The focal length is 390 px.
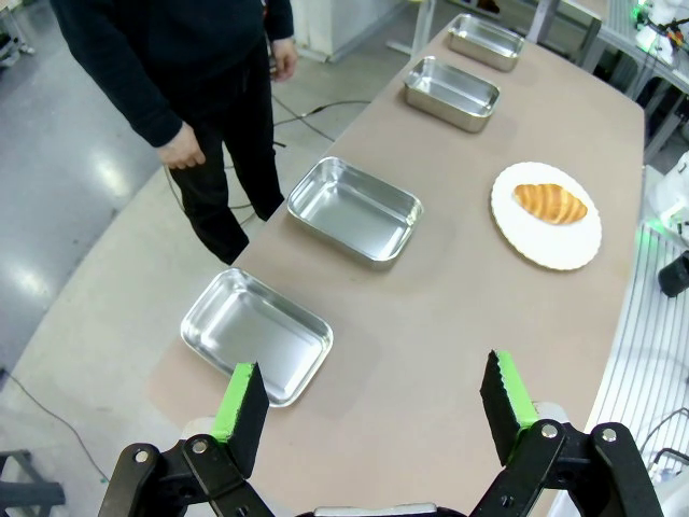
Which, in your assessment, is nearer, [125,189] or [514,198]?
[514,198]

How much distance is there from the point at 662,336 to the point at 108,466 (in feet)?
6.15

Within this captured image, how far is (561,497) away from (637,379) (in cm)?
34.1

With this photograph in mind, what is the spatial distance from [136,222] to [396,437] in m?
1.65

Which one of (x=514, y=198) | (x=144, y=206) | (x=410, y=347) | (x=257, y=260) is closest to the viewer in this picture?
(x=410, y=347)

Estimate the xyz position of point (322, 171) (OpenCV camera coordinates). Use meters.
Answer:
(-0.036, -0.149, 0.618)

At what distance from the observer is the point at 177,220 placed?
167.7 cm

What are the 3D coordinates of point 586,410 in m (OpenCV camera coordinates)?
(0.369, 0.224, 0.491)

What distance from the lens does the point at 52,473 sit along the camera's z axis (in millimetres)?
1162

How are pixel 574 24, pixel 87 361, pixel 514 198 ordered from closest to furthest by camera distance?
pixel 514 198
pixel 87 361
pixel 574 24

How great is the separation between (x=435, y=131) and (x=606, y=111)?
509mm

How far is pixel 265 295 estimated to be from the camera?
1.755ft

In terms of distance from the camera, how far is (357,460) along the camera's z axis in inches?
18.48

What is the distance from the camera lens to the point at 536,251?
0.59 meters

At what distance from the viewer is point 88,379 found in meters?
1.36

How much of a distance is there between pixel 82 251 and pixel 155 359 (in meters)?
0.71

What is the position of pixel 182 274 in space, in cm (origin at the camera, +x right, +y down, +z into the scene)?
(-69.0, 4.1, 156.6)

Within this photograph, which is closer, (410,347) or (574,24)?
(410,347)

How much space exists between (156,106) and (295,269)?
1.387 ft

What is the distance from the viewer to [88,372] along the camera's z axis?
1372 millimetres

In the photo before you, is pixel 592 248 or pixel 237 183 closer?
pixel 592 248

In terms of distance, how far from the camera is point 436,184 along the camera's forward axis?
658mm

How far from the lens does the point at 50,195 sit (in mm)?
1748
